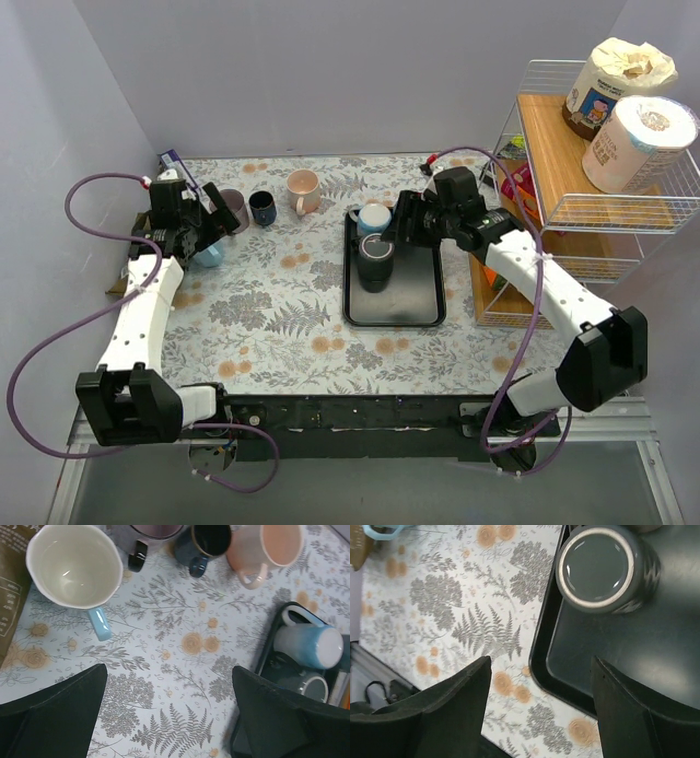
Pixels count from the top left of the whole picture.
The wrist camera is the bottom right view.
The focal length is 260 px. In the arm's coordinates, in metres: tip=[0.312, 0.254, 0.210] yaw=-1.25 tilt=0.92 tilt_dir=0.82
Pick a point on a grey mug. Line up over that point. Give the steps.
Grey mug: pixel (607, 566)
Spot straight below the gripper: (628, 631)
Error right in the picture: about 0.002 m
Error up in the picture: about 0.065 m
Picture right, in the arm's axes = (cos(yaw), sin(yaw)) = (cos(-1.25), sin(-1.25)) = (0.315, -0.949)
Picture up, in the arm's axes = (-sin(yaw), cos(yaw)) = (0.949, 0.315)
Move = error right * picture right + error up * picture up = 0.002 * (0.315, -0.949) + 0.065 * (0.949, 0.315) = (0.062, 0.019) m
Target = tip + move = (0.312, 0.254) + (0.062, 0.019) = (0.374, 0.273) m
Length of the move = sqrt(0.062^2 + 0.019^2) = 0.065 m
Lined up before the move (within 0.02 m)? 0.065 >= 0.02, so no
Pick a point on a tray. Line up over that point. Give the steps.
Tray: pixel (649, 665)
Spot straight below the gripper: (628, 631)
Error right in the picture: about 0.025 m
Error up in the picture: about -0.039 m
Picture right, in the arm's axes = (cos(yaw), sin(yaw)) = (cos(-1.25), sin(-1.25)) = (0.315, -0.949)
Picture up, in the arm's axes = (-sin(yaw), cos(yaw)) = (0.949, 0.315)
Move = error right * picture right + error up * picture up = 0.025 * (0.315, -0.949) + (-0.039) * (0.949, 0.315) = (-0.029, -0.036) m
Target = tip + move = (0.312, 0.254) + (-0.029, -0.036) = (0.283, 0.218) m
Length of the move = sqrt((-0.029)^2 + (-0.036)^2) = 0.046 m
Lined up before the move (within 0.02 m)? 0.046 >= 0.02, so no
